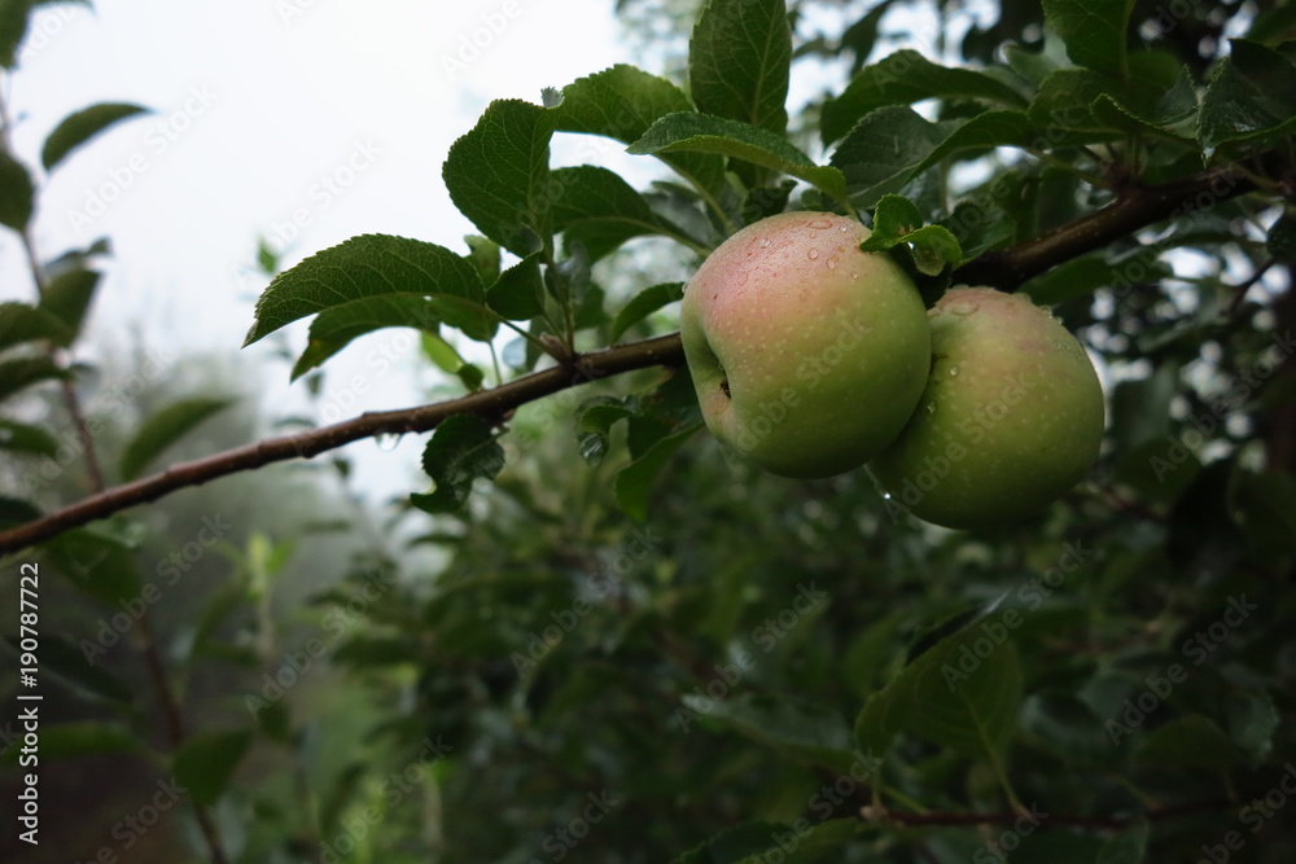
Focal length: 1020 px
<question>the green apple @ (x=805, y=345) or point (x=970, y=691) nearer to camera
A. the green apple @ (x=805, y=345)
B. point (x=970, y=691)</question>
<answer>A. the green apple @ (x=805, y=345)</answer>
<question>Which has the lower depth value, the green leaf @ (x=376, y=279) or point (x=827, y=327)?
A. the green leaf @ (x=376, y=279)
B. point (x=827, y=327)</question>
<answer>B. point (x=827, y=327)</answer>
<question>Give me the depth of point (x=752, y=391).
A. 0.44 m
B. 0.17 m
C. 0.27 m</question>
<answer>C. 0.27 m</answer>
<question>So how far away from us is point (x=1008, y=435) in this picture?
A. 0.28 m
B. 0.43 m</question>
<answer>A. 0.28 m</answer>
